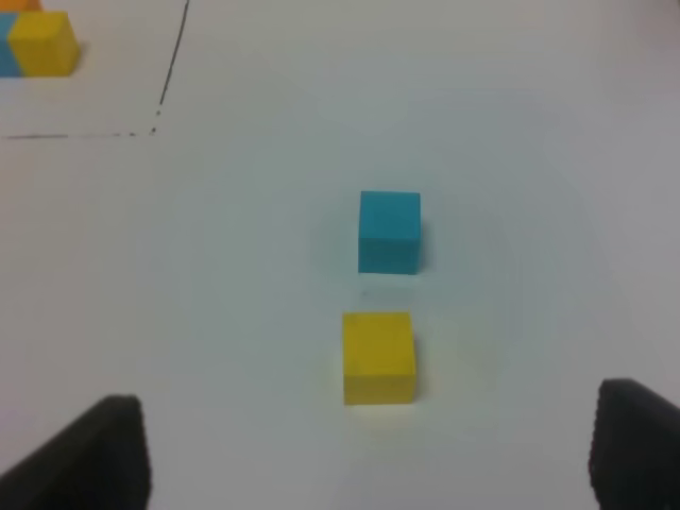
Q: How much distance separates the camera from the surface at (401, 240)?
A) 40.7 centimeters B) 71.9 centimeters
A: A)
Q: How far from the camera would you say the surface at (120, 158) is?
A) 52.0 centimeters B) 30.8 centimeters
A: A)
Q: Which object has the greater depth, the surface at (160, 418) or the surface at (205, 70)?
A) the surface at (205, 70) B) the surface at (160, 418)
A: A)
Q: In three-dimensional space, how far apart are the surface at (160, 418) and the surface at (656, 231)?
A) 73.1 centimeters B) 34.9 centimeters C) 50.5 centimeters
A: B)
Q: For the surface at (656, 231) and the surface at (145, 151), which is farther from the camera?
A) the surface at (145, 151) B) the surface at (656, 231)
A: A)
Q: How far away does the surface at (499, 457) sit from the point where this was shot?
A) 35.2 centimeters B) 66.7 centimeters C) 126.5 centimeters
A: A)
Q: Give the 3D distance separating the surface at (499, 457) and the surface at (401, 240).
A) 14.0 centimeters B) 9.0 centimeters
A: A)
